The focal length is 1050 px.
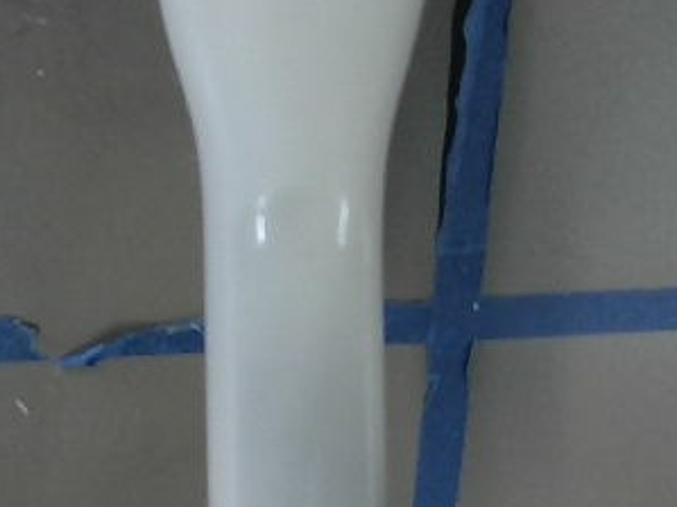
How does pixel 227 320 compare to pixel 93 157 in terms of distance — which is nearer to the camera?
pixel 227 320

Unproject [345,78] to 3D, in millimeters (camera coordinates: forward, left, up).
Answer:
(132, -1, 22)

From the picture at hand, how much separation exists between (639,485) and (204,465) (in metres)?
0.098

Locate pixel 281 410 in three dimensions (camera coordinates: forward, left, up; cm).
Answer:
(13.5, 0.7, -2.0)

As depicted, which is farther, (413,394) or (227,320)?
(413,394)

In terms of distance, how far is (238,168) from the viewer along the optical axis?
5.25 inches

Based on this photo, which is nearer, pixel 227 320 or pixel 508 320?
pixel 227 320

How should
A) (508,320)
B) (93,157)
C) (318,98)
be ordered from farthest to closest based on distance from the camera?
(508,320), (93,157), (318,98)

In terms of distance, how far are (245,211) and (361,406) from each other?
3.0cm

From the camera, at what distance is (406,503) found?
0.766 ft

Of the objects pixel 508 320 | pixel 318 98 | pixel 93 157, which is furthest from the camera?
pixel 508 320

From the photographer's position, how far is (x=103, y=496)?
0.711ft

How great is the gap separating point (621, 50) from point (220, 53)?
0.320 feet

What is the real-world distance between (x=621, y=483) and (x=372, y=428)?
12.2cm

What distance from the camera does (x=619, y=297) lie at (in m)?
0.223

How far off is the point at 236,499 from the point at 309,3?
0.209 feet

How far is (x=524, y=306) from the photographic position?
8.62 inches

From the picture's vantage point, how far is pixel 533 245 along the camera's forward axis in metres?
0.213

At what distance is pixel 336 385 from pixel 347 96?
37mm

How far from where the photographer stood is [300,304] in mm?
134

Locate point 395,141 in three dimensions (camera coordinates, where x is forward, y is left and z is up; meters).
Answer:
(0.198, -0.010, 0.021)

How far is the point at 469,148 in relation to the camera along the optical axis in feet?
0.661

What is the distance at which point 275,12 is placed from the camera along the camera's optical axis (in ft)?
0.421
